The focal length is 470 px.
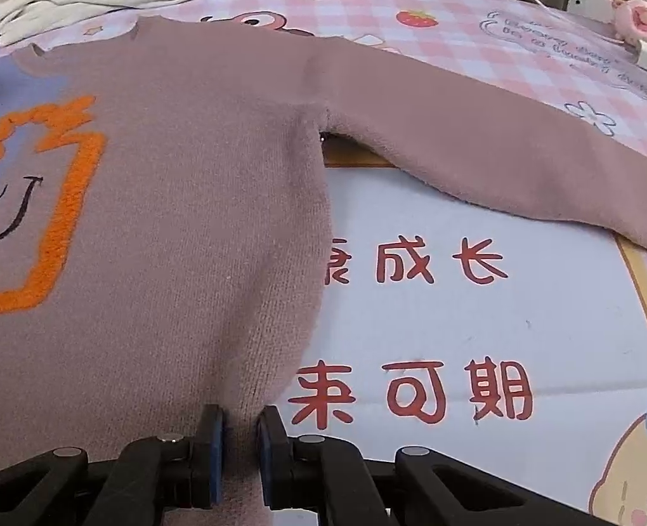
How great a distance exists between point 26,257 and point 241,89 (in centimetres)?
15.0

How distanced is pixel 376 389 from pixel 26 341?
0.137 meters

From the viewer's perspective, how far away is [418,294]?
203 mm

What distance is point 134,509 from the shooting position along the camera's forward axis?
60mm

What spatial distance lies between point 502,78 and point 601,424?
0.259 meters

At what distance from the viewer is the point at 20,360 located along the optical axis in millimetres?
149

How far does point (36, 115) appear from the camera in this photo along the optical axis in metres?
0.252

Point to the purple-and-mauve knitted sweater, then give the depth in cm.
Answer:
(150, 238), 18.7 cm

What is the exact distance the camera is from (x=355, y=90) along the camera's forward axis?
25.4 centimetres

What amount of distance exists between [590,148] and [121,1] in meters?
0.441

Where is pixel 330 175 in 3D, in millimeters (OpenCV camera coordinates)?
(4, -42, 227)

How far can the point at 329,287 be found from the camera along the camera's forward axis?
0.200 meters

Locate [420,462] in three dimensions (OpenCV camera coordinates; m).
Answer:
(0.019, 0.037, 0.083)

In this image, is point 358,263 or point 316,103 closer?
point 358,263

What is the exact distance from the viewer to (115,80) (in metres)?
0.275

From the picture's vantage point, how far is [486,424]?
0.549ft

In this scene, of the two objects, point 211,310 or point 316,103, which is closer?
point 211,310

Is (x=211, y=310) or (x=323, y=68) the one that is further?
(x=323, y=68)
